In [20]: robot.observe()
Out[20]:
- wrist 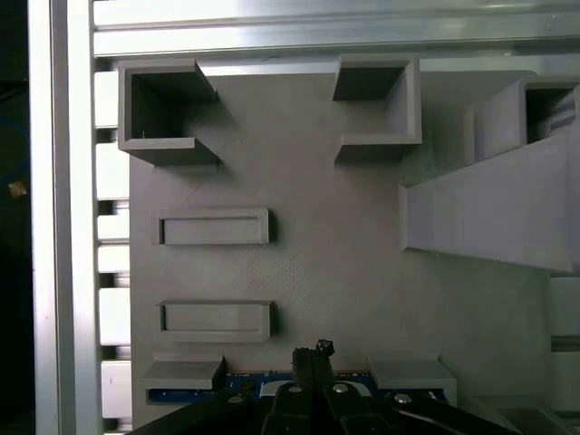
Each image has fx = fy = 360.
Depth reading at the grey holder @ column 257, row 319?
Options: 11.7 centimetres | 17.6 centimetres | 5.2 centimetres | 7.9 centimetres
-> 17.6 centimetres
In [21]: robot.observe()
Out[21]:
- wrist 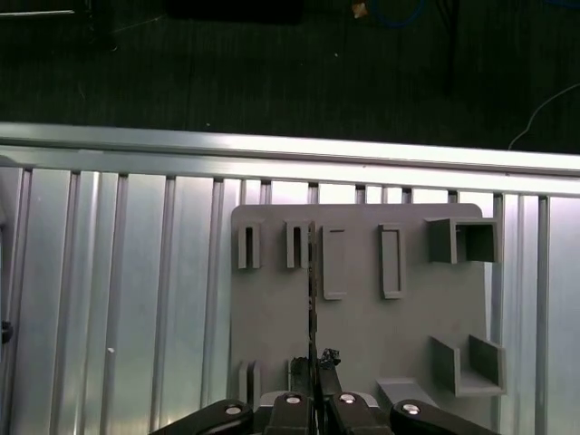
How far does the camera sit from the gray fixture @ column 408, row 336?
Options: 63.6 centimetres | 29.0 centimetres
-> 29.0 centimetres
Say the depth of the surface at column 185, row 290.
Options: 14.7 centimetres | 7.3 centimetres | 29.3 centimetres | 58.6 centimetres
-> 29.3 centimetres
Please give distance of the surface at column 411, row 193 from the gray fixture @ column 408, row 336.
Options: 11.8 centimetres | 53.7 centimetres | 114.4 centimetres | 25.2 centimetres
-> 11.8 centimetres
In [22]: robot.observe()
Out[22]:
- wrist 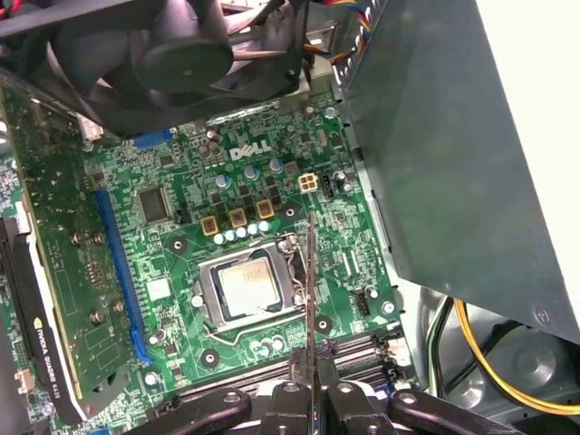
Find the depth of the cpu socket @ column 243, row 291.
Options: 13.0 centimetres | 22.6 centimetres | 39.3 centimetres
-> 22.6 centimetres
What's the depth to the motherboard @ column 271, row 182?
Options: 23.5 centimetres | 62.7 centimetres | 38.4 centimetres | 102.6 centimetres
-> 23.5 centimetres
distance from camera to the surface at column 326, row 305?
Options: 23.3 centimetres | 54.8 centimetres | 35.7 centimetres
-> 23.3 centimetres
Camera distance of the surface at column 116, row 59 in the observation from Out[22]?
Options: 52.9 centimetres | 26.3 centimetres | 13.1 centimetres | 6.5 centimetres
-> 13.1 centimetres
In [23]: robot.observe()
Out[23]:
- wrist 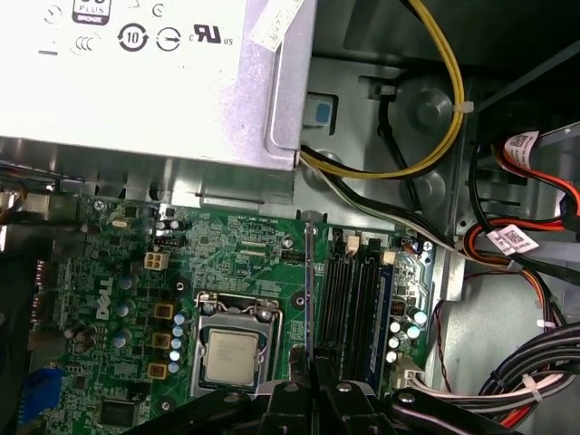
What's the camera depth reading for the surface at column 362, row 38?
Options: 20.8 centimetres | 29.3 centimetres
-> 20.8 centimetres
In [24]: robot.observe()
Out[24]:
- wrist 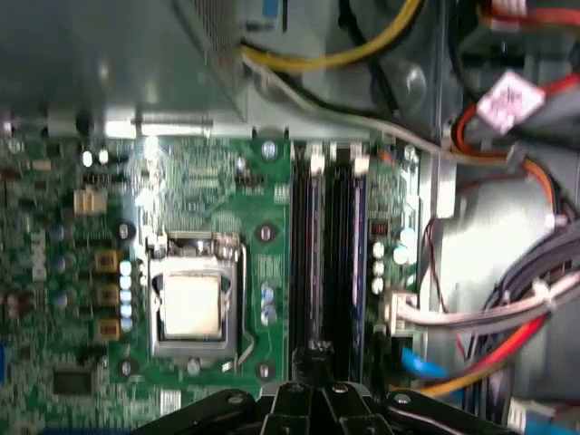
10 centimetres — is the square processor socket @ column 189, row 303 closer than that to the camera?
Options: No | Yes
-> No
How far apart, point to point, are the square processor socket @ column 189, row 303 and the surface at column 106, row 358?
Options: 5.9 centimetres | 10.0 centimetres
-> 5.9 centimetres
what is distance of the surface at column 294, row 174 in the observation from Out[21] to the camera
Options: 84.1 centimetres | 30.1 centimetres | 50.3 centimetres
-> 30.1 centimetres
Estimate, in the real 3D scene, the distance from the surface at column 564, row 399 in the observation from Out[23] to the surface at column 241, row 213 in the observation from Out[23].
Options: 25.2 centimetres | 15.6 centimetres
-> 25.2 centimetres
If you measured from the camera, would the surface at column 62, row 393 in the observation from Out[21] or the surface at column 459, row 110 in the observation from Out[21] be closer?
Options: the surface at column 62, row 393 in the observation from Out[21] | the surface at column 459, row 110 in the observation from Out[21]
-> the surface at column 62, row 393 in the observation from Out[21]
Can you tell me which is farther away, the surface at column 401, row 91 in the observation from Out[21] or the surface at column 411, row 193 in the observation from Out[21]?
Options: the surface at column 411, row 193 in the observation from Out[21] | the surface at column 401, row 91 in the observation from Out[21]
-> the surface at column 401, row 91 in the observation from Out[21]
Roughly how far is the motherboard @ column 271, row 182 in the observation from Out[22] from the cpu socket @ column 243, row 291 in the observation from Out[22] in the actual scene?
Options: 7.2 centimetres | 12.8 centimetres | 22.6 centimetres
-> 7.2 centimetres
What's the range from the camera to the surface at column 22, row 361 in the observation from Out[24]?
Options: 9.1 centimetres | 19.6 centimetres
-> 19.6 centimetres
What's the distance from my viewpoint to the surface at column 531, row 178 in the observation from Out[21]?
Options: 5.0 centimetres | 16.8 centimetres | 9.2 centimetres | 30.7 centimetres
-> 30.7 centimetres
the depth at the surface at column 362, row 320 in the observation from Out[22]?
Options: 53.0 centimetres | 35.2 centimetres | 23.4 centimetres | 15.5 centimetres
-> 23.4 centimetres
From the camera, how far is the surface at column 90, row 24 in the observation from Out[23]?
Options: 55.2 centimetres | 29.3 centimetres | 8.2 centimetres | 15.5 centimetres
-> 8.2 centimetres
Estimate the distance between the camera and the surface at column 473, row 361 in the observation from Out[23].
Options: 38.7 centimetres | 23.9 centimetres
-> 23.9 centimetres
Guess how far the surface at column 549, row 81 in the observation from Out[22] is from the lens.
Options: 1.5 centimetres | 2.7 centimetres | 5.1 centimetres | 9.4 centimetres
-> 9.4 centimetres
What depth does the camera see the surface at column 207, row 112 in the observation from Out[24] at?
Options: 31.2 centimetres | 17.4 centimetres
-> 17.4 centimetres
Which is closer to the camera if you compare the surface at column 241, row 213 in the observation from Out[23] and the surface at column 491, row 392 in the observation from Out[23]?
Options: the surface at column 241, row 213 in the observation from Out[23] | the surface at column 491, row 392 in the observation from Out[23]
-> the surface at column 491, row 392 in the observation from Out[23]
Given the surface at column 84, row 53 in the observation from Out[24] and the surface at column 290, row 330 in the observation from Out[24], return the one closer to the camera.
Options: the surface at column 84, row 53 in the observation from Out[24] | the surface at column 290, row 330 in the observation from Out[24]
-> the surface at column 84, row 53 in the observation from Out[24]
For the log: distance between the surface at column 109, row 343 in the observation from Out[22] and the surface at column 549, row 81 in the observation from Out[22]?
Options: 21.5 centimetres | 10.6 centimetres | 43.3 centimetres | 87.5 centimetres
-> 21.5 centimetres
